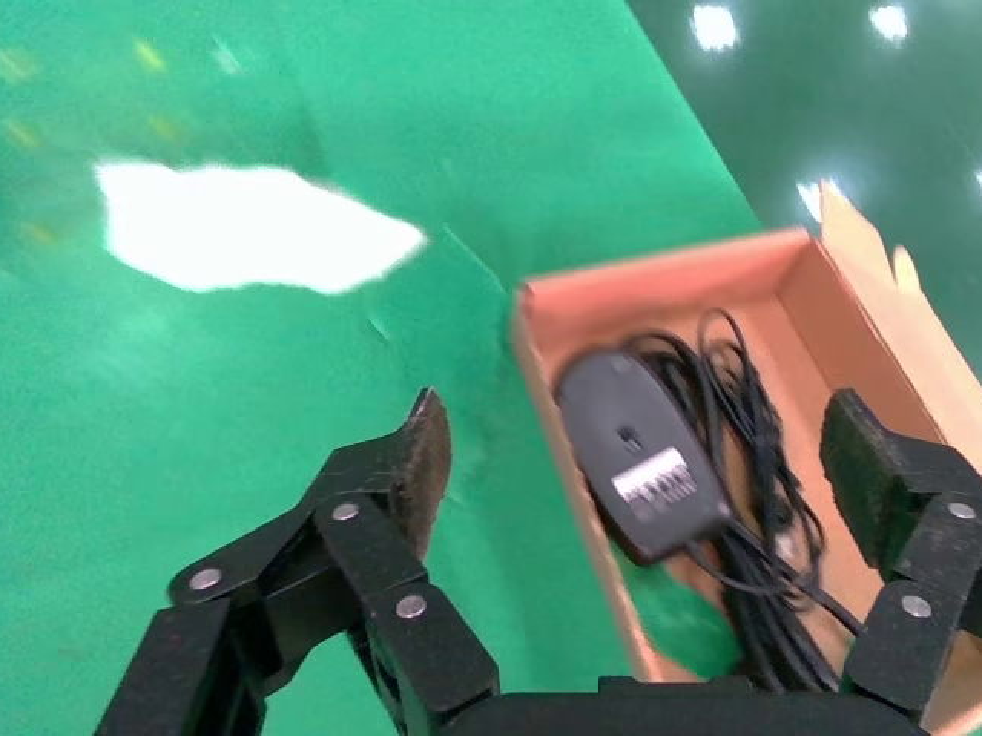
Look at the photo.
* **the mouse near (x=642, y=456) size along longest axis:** 106 millimeters
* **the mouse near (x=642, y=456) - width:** 60 millimeters
